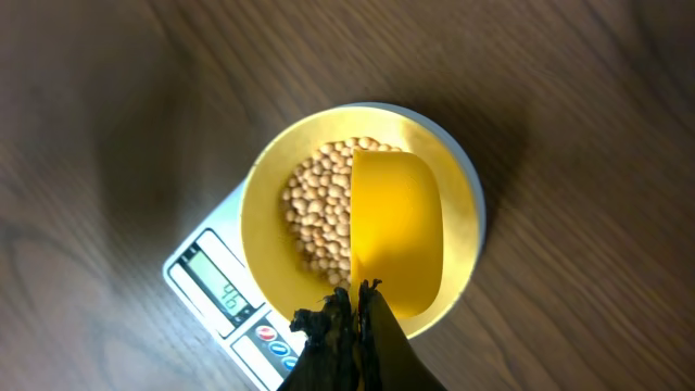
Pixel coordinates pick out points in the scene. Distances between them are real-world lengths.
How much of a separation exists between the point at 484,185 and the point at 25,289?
38.2 centimetres

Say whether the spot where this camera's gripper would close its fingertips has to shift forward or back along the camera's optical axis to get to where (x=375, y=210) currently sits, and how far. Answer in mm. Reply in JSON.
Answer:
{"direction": "forward", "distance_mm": 20}

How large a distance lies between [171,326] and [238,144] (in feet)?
0.512

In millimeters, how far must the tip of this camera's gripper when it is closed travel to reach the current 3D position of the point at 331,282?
116

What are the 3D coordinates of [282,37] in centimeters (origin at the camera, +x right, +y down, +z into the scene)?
(-4.4, -11.3, 25.4)

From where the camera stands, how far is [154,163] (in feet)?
0.899

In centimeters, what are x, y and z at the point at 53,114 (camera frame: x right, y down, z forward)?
(-23.6, -6.4, 28.3)

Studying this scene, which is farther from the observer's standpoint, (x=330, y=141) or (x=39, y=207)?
(x=39, y=207)

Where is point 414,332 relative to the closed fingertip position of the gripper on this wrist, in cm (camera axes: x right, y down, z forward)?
(3.4, 3.2, 7.4)

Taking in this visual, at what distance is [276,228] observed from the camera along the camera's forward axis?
20.5 centimetres

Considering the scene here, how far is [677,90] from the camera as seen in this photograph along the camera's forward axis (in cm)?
22.3

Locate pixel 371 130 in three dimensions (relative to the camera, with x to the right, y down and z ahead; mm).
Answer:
(15, -34, 191)

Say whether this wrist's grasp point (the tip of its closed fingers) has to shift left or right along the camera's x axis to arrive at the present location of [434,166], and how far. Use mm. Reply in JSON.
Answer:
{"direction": "right", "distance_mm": 45}

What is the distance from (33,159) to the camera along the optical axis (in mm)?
288

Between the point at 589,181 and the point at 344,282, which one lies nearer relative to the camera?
the point at 344,282

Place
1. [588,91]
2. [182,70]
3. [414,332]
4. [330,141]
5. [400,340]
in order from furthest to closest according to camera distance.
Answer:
[182,70]
[588,91]
[330,141]
[414,332]
[400,340]

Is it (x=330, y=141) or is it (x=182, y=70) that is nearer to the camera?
(x=330, y=141)

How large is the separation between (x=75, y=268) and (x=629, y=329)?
0.420m

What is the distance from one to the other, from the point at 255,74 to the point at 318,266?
5.85 inches

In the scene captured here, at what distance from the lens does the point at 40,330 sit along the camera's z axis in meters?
0.298

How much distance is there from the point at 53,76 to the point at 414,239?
325mm

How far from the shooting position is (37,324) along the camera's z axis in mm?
298

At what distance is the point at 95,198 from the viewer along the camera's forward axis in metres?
0.283

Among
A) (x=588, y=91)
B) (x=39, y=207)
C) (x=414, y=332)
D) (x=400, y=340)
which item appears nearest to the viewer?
(x=400, y=340)

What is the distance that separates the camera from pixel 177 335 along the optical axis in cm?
28.1

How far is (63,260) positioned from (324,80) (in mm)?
261

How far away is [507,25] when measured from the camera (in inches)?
9.21
